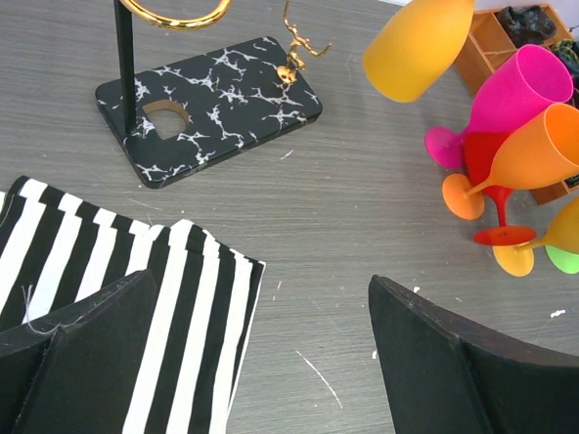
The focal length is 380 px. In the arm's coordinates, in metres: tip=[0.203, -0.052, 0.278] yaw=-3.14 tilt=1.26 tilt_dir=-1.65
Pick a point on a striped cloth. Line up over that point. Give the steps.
Striped cloth: pixel (45, 248)
Where the gripper would land: (194, 342)
Offset right in the image: about -0.152 m
Offset up in the image: about 0.083 m
Image right, in the arm's axes = (cos(yaw), sin(yaw)) = (cos(-3.14), sin(-3.14)) = (-1.000, -0.002)
Image up, in the arm's axes = (-sin(yaw), cos(yaw)) = (0.002, -1.000)
Move = offset right * image right + offset up * image up = -0.152 * (-1.000, -0.002) + 0.083 * (0.002, -1.000) = (0.152, -0.083) m
Target = tip + move = (0.203, -0.052) + (0.152, -0.083) = (0.355, -0.135) m
Distance to move = sqrt(0.152^2 + (-0.083)^2) = 0.173 m
Lined up before the move (within 0.02 m)? 0.173 >= 0.02, so no
